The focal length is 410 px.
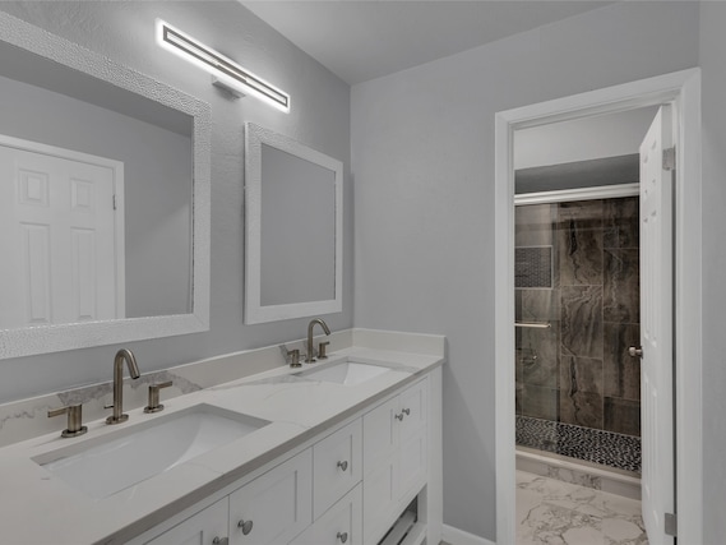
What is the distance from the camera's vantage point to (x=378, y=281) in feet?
7.50

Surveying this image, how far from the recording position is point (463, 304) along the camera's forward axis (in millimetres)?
2033

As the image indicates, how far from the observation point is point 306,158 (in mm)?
2031

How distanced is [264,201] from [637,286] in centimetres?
282

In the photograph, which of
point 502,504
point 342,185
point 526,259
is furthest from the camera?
point 526,259

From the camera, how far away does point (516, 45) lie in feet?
6.29

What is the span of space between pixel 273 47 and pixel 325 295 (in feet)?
3.90

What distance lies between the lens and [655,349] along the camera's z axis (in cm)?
188

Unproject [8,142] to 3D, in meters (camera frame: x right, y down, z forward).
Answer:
(-0.90, -0.33, 1.03)

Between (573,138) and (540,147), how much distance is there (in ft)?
0.68

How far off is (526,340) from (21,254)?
10.9ft

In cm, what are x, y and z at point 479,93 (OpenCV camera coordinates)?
(56, -87, 200)

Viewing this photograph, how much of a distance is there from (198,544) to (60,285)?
77 centimetres

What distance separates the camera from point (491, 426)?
6.41ft

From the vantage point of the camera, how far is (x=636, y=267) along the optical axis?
3097 mm

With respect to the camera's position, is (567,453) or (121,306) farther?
(567,453)

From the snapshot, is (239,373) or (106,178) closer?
(106,178)

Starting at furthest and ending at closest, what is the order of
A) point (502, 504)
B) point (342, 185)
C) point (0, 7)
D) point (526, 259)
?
point (526, 259)
point (342, 185)
point (502, 504)
point (0, 7)

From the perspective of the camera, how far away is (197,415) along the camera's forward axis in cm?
130

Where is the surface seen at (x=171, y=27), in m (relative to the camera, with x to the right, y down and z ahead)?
(-0.66, -0.84, 1.39)

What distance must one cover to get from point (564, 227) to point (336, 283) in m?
2.13

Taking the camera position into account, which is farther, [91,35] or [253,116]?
[253,116]

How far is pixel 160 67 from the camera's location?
138 centimetres
